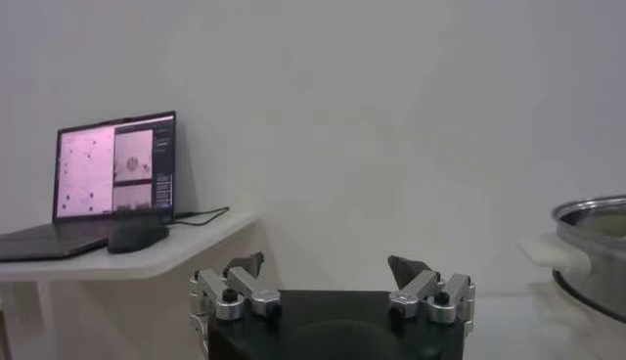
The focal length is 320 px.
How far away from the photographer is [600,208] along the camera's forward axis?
0.405 m

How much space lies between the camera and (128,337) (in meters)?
0.849

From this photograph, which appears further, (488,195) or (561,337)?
(488,195)

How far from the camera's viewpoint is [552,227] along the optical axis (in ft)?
1.957

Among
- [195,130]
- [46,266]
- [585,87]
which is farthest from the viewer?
[195,130]

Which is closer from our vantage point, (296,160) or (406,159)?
(406,159)

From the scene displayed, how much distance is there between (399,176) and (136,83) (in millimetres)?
681

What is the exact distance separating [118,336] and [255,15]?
0.890 metres

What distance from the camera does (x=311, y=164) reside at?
27.71 inches

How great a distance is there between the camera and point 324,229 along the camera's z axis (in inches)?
27.81

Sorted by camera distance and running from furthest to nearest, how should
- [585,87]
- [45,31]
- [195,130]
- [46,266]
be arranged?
[45,31] → [195,130] → [585,87] → [46,266]

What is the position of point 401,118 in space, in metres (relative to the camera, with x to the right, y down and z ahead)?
(0.176, -0.126, 0.650)

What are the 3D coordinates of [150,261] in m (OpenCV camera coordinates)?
(-0.222, 0.108, 0.432)

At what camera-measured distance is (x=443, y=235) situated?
0.646m

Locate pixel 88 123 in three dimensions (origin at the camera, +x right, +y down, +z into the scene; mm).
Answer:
(-603, -154, 850)

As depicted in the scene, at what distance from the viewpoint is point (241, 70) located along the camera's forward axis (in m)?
0.731

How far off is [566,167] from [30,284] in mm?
1329

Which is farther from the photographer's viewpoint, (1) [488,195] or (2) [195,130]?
(2) [195,130]

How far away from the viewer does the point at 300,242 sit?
72.2 centimetres

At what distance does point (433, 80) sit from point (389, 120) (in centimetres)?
11.3

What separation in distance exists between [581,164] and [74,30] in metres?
1.198

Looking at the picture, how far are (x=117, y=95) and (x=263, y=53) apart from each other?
0.411 metres

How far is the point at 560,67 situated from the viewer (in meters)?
0.573
